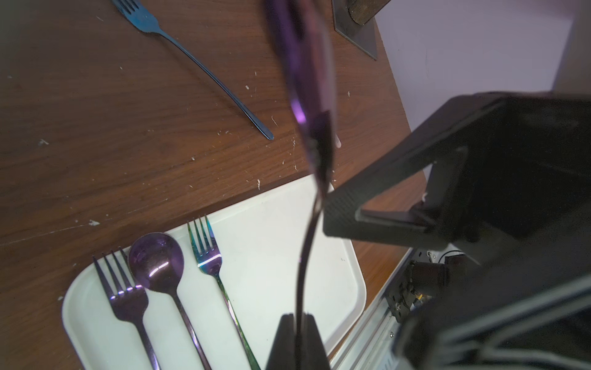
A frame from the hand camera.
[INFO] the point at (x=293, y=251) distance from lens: 29.4 centimeters
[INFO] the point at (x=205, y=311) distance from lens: 21.5 centimeters
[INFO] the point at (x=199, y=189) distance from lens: 23.9 centimeters
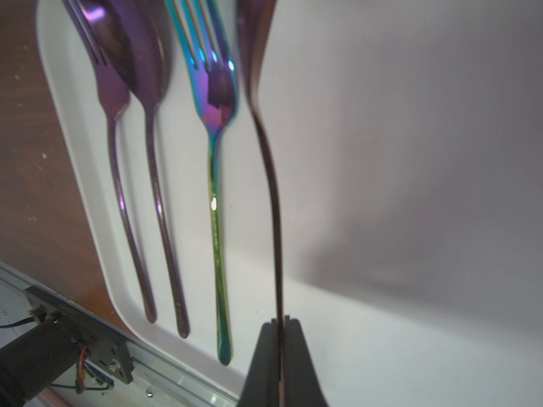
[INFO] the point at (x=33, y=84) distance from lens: 16.0 centimeters
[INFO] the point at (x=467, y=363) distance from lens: 9.3 centimeters
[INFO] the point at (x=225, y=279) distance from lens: 13.6 centimeters
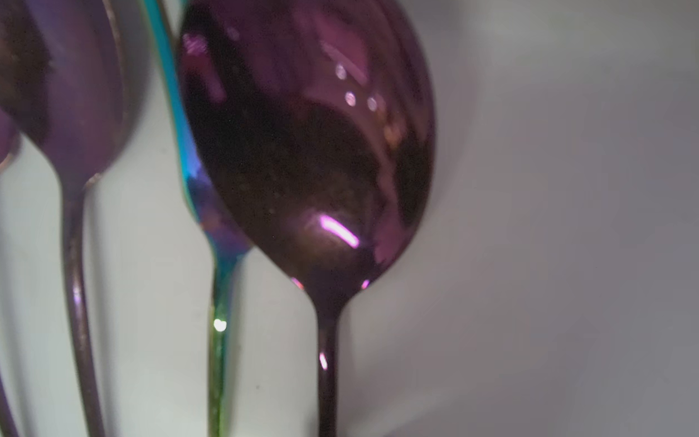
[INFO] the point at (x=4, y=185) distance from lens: 8.6 centimeters
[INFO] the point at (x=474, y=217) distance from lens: 6.8 centimeters
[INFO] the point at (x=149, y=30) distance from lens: 7.0 centimeters
